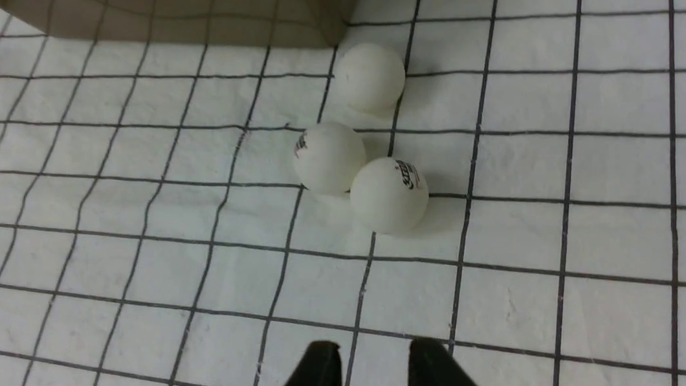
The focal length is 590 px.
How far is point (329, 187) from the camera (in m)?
0.302
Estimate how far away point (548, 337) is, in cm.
26.2
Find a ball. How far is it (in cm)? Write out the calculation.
Position in the image: (390, 191)
Edge pixels: (351, 187), (426, 206)
Apparent span = √((426 − 351)² + (206 − 187)²) = 77 px
Physical span ≈ 3.7 cm
Depth = focal length × physical span / apparent span = 590 × 3.7 / 77 = 28.4 cm
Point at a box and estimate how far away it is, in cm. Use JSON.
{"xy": [232, 16], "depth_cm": 34.5}
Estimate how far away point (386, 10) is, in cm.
35.1
